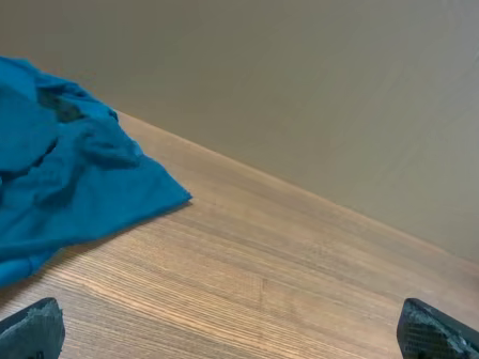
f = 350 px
Can you tell how far the navy garment at (x=17, y=185) is from the camera?
29.0 cm.
Operator question: is the navy garment at (x=17, y=185) on the right of the gripper? Write 1 for yes and 0 for no.
0
